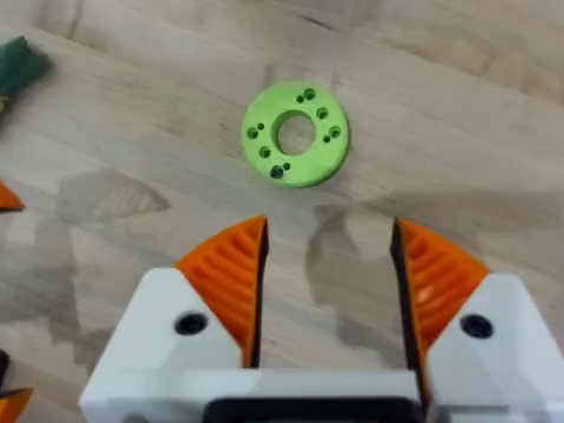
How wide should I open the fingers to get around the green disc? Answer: 8.9 centimeters
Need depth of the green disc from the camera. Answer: I'd estimate 35.6 centimeters.
